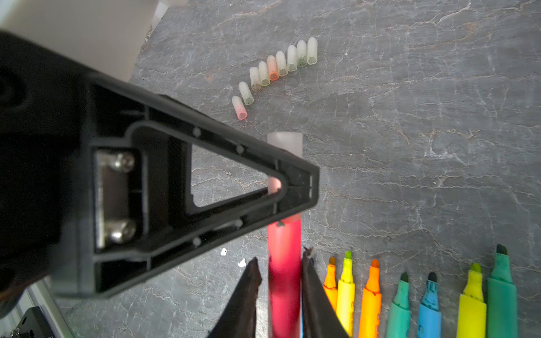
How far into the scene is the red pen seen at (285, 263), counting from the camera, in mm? about 81 millimeters
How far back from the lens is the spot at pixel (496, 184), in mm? about 176 millimeters
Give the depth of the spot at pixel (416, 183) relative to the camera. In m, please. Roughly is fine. about 0.20 meters
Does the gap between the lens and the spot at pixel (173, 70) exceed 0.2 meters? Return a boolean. true
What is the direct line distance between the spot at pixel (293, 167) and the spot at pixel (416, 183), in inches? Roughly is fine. about 7 inches
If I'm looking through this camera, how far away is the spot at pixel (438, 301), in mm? about 164 millimeters
